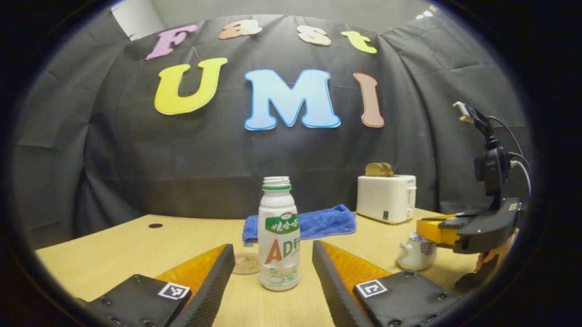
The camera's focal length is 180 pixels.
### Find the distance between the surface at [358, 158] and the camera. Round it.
The depth is 70 centimeters.

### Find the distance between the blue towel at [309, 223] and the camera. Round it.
The depth is 47 centimeters.

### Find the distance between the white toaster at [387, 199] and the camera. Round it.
The depth is 50 centimeters.

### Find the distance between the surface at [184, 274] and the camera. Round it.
The depth is 7 centimeters.

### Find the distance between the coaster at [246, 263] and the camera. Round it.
The depth is 29 centimeters.

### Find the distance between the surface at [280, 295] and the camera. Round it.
The depth is 19 centimeters.

